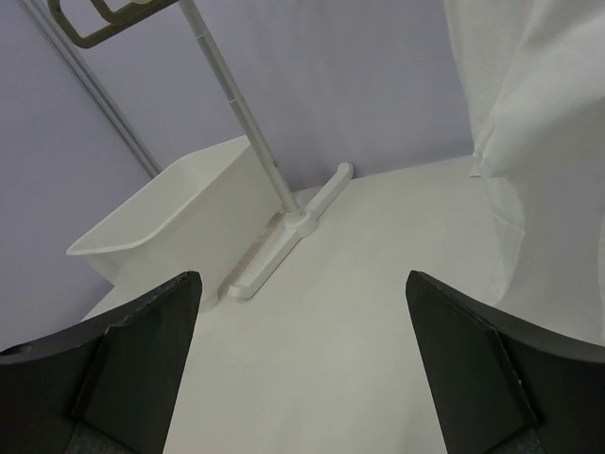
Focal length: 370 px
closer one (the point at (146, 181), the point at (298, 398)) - The point at (298, 398)
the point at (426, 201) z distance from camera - 56.7 centimeters
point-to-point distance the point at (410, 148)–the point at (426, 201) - 16.4 centimeters
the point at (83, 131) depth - 88.4 centimeters
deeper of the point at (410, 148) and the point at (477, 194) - The point at (410, 148)
